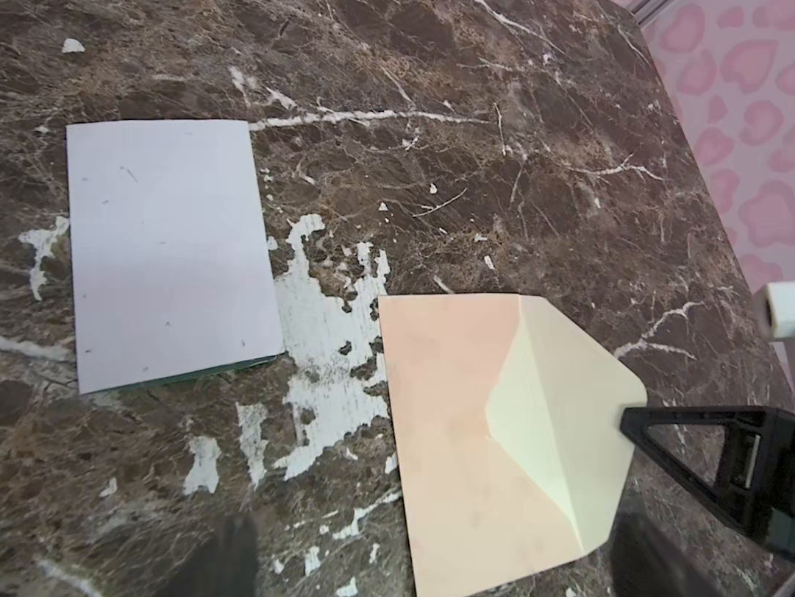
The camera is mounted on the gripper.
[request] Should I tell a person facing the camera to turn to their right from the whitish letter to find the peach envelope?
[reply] No
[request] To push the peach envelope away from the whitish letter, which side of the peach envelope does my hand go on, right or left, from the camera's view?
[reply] Left
